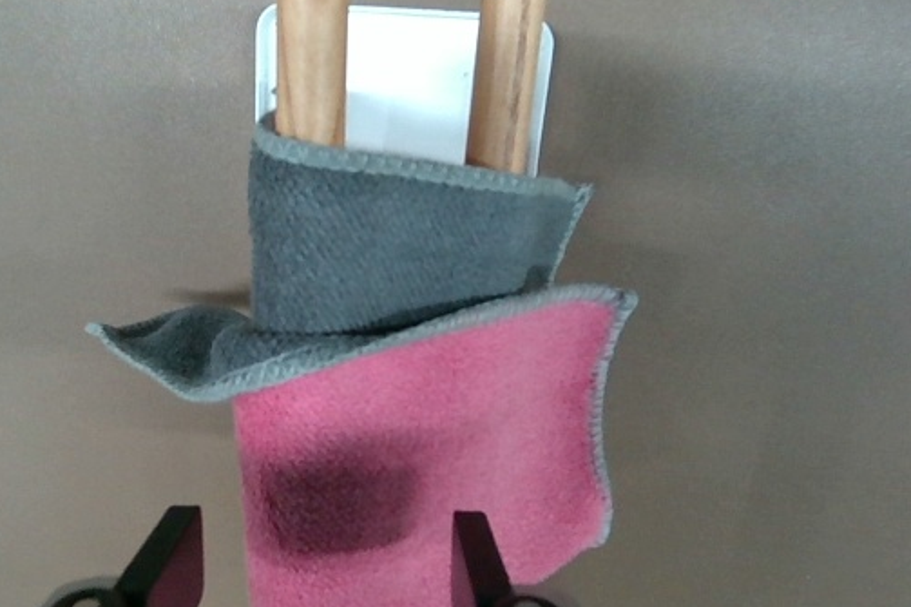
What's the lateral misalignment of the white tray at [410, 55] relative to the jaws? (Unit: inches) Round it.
1in to the right to line up with the white tray at [410, 55].
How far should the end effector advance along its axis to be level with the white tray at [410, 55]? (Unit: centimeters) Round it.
10cm in the pointing direction.
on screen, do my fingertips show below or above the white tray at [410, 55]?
In the image, the fingertips are below the white tray at [410, 55].
